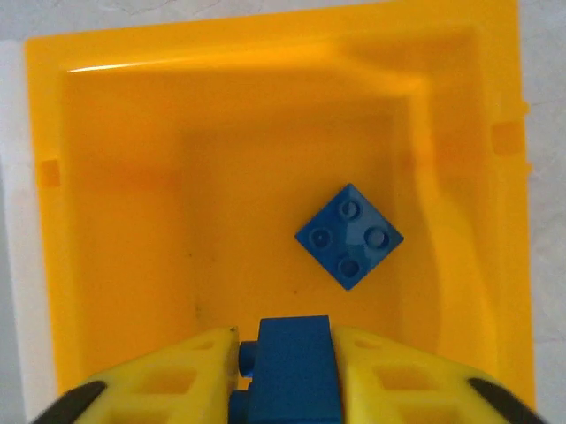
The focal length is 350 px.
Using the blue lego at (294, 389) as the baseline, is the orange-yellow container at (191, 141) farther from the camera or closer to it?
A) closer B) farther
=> B)
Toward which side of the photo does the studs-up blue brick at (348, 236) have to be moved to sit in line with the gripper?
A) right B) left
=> B)
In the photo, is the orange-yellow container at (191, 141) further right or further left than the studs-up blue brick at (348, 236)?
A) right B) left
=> B)
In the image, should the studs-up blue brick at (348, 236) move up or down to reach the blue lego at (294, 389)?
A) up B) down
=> B)
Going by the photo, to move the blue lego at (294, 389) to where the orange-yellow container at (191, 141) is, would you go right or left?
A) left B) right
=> A)
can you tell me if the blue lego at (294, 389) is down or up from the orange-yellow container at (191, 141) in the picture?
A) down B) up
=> A)
